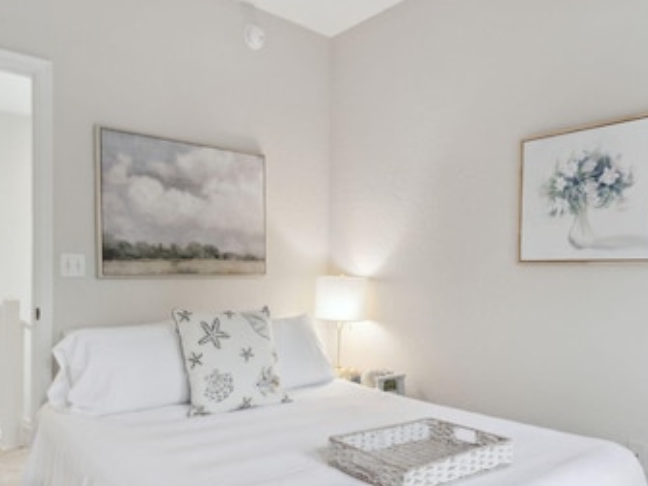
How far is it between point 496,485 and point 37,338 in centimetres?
213

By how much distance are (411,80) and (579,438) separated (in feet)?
7.20

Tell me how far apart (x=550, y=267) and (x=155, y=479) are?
6.40ft

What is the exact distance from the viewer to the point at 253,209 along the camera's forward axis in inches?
129

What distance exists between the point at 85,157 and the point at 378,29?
1910 mm

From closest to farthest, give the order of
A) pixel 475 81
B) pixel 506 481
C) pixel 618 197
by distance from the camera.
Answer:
pixel 506 481
pixel 618 197
pixel 475 81

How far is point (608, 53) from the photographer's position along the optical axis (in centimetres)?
243

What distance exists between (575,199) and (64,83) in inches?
95.2

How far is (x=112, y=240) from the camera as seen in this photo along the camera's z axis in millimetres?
2718

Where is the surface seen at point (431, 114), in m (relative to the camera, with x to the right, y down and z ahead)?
(0.60, -0.70, 3.15)

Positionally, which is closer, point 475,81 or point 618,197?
point 618,197

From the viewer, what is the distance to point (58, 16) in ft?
8.74

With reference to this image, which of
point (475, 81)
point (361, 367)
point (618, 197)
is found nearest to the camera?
point (618, 197)

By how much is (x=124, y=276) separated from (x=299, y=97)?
1644 millimetres

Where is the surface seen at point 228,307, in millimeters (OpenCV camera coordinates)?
(-558, 387, 3143)

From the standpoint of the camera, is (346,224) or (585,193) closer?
(585,193)

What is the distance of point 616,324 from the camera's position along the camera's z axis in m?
2.30

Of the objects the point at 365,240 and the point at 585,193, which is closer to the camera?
the point at 585,193

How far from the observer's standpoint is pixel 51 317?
99.8 inches

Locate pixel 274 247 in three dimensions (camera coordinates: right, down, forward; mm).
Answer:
(-309, 43, 3419)

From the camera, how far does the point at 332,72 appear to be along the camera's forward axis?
12.5 ft

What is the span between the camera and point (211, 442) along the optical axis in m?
1.78

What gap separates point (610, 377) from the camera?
230 centimetres
